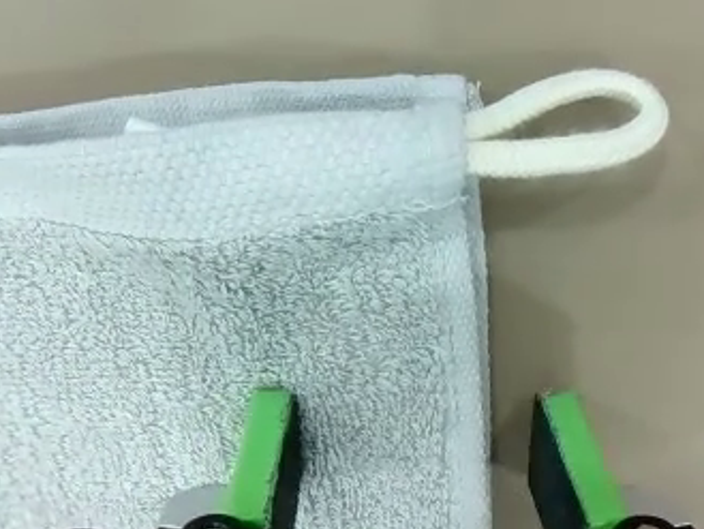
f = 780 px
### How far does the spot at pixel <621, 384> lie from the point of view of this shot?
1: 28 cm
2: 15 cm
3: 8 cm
2

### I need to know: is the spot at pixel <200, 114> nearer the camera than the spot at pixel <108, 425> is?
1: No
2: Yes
2

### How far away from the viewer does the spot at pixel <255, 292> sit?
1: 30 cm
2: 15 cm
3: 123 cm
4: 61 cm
2

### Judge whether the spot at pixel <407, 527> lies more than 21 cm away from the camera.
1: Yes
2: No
2

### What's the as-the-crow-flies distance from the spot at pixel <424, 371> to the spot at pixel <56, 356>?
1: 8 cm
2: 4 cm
1

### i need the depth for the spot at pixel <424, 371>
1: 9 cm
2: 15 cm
2

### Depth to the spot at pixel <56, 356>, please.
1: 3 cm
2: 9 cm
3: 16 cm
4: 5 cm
3

